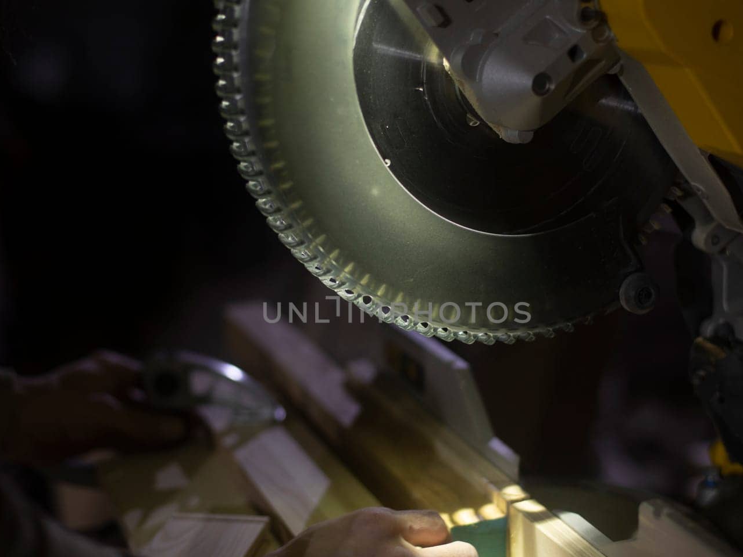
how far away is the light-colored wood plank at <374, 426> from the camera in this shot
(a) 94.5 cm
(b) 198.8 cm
(a)
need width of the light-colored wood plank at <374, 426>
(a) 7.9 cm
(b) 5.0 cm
(a)
